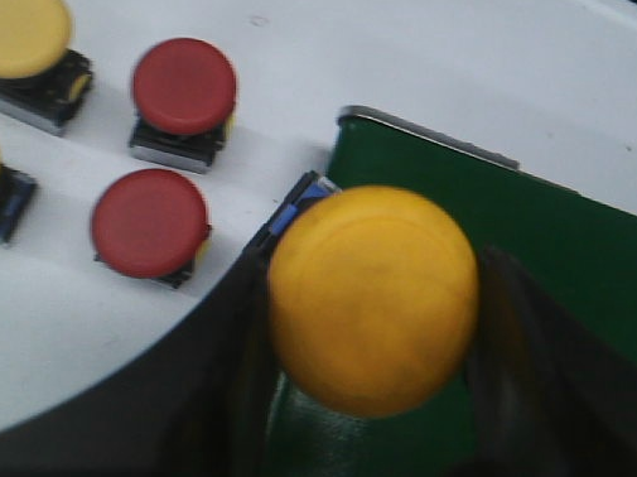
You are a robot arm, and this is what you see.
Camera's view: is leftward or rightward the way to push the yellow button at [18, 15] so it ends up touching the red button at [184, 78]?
rightward
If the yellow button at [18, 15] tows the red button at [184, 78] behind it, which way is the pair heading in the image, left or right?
left
